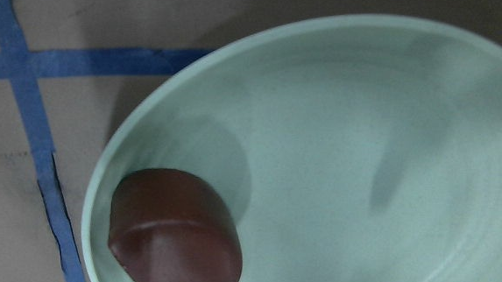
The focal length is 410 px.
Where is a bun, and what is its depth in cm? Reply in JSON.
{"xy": [176, 243], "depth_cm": 14.2}
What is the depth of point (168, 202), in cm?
14.6
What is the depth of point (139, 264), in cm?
14.4
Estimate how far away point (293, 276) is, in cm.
20.7
